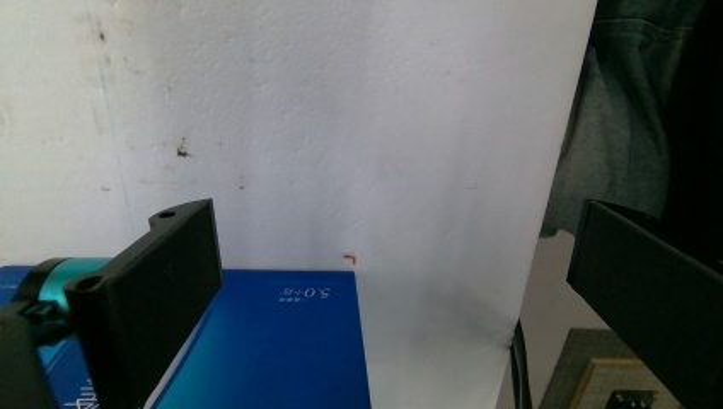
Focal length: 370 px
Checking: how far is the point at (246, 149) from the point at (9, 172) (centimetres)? 14.8 centimetres
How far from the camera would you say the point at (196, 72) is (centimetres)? 22.1 centimetres
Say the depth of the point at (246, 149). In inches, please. 9.4 inches
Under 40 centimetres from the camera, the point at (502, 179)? yes
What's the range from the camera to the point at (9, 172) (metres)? 0.231 metres
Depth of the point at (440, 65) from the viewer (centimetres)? 23.1 centimetres
